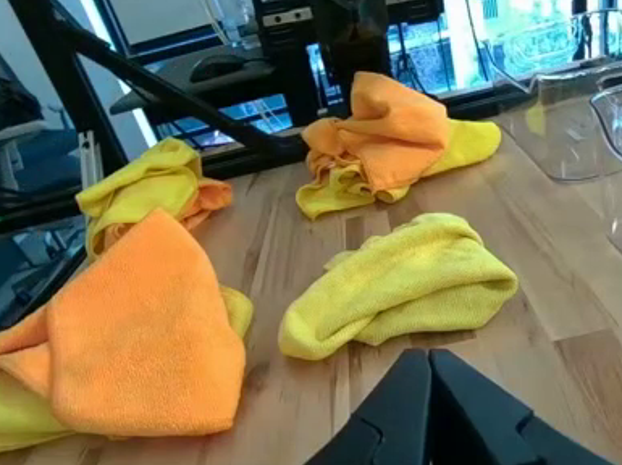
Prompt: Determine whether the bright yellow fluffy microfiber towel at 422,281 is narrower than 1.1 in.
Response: No.

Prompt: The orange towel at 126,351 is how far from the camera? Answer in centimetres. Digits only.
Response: 34.5

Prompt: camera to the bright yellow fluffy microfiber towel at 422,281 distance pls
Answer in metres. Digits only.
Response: 0.350

